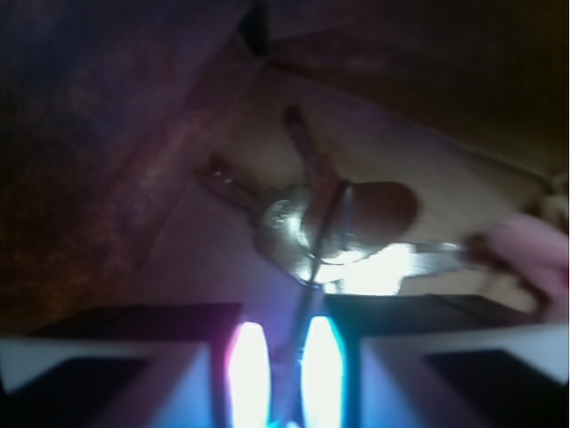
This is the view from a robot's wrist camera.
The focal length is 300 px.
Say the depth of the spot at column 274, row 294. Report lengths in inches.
I'd estimate 3.2 inches.

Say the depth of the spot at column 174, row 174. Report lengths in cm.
The spot at column 174, row 174 sits about 8.7 centimeters away.

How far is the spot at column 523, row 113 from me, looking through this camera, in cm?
The camera is 7.5 centimeters from the spot at column 523, row 113.

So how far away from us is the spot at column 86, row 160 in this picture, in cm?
The depth is 6.4 centimeters.

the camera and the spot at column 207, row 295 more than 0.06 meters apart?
yep

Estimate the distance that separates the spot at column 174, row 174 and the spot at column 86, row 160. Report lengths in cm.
Looks like 2.6 centimeters.

